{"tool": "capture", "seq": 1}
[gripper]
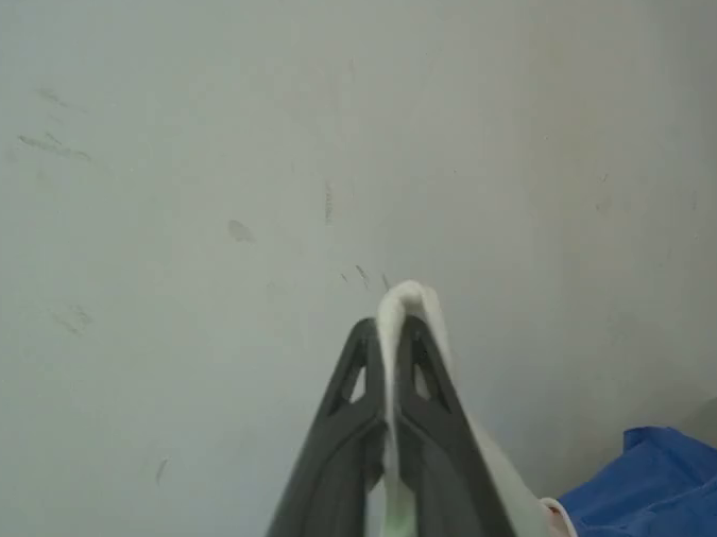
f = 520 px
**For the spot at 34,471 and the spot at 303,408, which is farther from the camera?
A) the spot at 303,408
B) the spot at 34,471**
A)

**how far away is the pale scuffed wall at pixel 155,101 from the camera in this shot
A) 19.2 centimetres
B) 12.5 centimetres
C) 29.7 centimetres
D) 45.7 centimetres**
C)

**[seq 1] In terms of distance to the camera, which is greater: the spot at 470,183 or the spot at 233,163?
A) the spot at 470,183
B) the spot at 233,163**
A)

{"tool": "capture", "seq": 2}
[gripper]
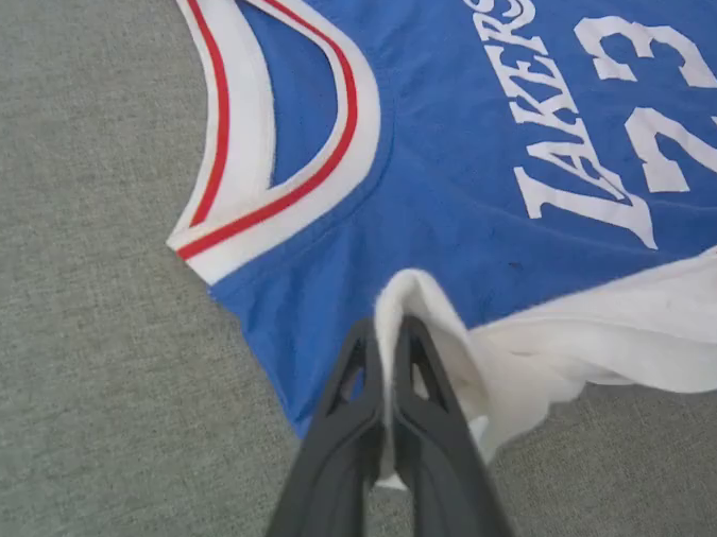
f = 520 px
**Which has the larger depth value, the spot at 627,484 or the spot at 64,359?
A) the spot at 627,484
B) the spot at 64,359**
A)

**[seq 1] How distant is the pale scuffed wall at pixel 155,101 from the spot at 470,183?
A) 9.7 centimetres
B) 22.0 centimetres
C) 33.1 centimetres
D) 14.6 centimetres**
B)

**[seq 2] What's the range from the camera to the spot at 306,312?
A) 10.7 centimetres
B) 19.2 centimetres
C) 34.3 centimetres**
B)

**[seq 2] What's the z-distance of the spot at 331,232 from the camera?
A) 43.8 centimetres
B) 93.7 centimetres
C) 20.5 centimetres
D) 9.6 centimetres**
C)

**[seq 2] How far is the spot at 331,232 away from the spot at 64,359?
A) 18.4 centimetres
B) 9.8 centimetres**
B)

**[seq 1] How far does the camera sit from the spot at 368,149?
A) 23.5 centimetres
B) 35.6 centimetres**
B)

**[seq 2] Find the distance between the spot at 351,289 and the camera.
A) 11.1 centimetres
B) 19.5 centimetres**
B)

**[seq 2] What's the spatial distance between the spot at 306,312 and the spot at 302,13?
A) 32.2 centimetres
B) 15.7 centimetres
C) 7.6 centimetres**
B)

